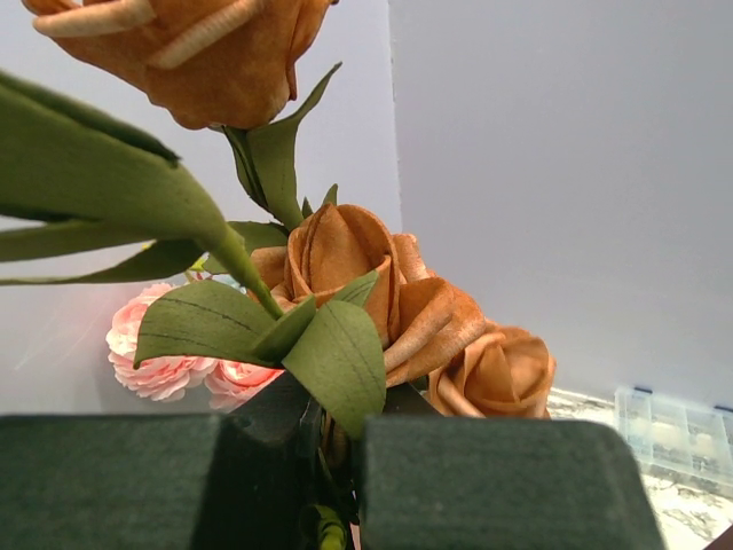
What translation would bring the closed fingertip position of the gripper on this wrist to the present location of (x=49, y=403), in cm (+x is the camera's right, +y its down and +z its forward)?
(-18.1, 5.3, 11.0)

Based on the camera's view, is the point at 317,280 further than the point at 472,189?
No

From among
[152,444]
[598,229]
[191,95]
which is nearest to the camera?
[152,444]

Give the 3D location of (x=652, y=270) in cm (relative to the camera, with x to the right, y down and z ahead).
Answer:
(41.3, -1.4, 65.1)

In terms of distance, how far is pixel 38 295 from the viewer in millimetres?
244

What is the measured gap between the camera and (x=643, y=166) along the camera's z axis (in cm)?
58.3

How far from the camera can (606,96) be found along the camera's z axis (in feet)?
1.831

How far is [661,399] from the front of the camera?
754mm

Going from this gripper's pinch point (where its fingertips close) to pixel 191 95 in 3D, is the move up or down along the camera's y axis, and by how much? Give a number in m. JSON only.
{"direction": "up", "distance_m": 0.059}

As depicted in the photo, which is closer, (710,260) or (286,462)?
(286,462)

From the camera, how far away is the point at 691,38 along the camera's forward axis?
1.629 feet

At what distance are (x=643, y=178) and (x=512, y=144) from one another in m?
0.176

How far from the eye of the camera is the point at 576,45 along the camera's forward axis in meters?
0.541

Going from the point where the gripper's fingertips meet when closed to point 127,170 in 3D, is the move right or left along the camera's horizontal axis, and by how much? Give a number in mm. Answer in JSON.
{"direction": "left", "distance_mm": 24}

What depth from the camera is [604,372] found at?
78.1 cm

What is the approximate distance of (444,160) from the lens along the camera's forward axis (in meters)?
0.689

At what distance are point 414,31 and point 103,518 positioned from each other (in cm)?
68.0

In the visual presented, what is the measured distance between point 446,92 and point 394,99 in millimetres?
78

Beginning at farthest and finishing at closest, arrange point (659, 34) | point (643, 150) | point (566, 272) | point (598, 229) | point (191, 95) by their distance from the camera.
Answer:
point (566, 272) → point (598, 229) → point (643, 150) → point (659, 34) → point (191, 95)

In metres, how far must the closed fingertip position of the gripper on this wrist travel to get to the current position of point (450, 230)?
0.627

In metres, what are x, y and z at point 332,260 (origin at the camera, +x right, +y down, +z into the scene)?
(-0.010, -0.005, 0.118)

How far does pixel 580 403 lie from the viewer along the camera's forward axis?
31.64 inches

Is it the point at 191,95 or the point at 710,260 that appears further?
the point at 710,260

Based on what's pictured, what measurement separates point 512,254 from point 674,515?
438 millimetres

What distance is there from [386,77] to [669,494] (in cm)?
73.5

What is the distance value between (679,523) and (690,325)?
11.07 inches

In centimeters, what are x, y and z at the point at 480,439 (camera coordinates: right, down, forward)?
(0.8, 1.2, 3.2)
